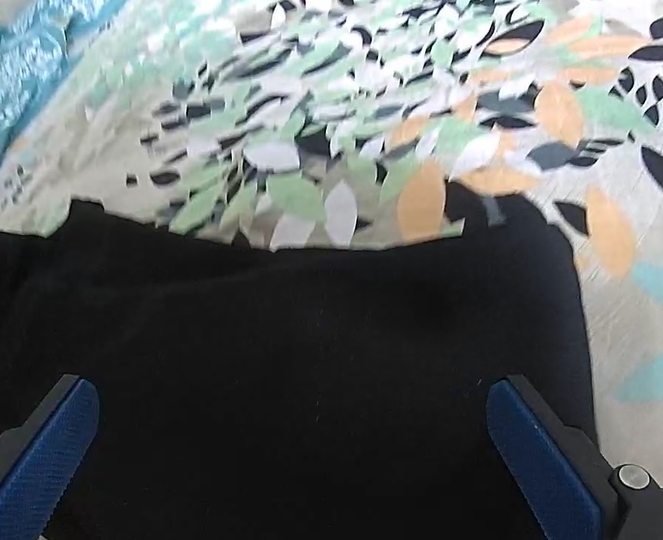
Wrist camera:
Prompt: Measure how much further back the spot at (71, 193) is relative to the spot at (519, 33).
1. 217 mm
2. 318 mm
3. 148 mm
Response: 3.

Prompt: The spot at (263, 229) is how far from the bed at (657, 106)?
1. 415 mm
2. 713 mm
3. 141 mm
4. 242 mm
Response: 4.

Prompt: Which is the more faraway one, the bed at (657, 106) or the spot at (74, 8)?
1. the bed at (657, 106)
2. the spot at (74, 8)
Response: 2.

